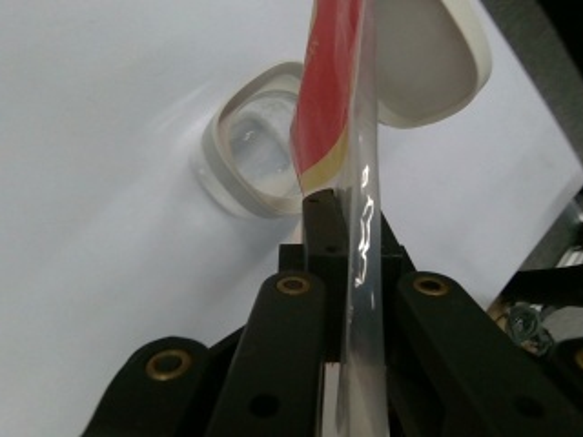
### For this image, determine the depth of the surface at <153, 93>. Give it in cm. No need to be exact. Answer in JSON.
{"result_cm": 28}

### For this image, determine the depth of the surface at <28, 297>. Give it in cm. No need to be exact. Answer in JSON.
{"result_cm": 25}

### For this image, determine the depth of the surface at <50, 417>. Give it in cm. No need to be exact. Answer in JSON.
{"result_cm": 26}

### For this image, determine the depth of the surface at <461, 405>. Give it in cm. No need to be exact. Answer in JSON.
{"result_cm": 5}

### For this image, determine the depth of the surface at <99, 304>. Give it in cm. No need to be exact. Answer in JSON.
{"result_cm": 27}

